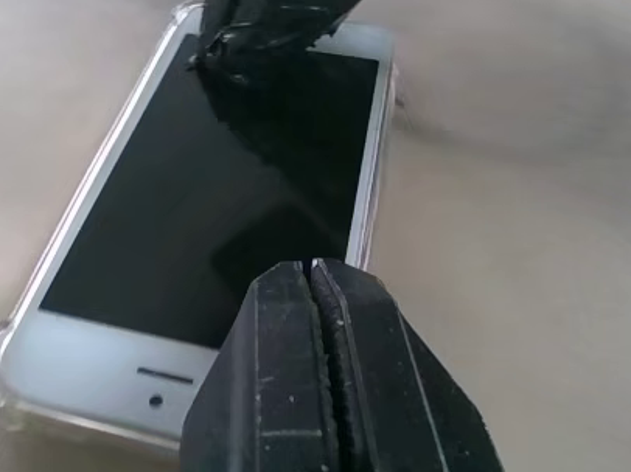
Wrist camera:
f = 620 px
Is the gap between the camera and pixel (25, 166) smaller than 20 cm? Yes
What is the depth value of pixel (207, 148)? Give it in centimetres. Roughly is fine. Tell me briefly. Pixel (207, 148) is at a depth of 13 cm.
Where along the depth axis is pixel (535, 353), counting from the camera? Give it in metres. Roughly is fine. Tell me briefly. From where the picture was taken, pixel (535, 353) is about 0.12 m away.
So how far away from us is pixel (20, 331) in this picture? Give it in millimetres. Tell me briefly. The z-distance from the camera to pixel (20, 331) is 98 mm.
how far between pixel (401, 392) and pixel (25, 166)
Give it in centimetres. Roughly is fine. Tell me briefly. The distance separating pixel (401, 392) and pixel (25, 166) is roughly 10 cm.
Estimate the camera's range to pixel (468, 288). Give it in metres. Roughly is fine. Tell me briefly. From the viewpoint of this photo, pixel (468, 288) is 0.13 m away.
